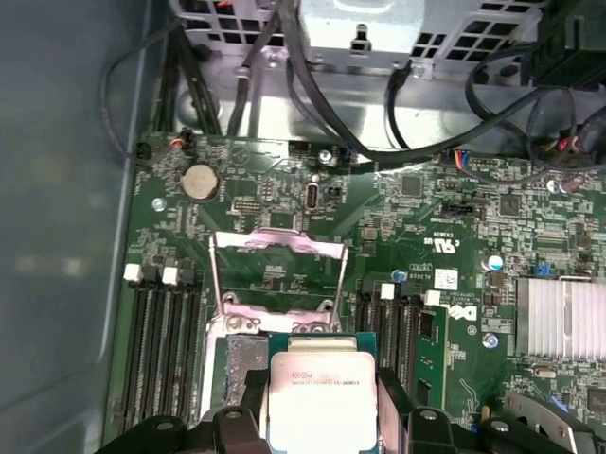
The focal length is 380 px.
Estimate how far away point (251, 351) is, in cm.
20.4
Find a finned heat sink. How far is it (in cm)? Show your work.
Location: (563, 318)
Edges: (558, 358), (563, 281)
Size in pixels = sqrt((563 - 558)^2 + (358 - 281)^2) = 77 px
Real size ≈ 4.1 cm
Distance from the camera = focal length * real size / size in pixels = 380 * 4.1 / 77 = 20.2 cm
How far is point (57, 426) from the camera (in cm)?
17.0
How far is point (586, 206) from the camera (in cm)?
21.8
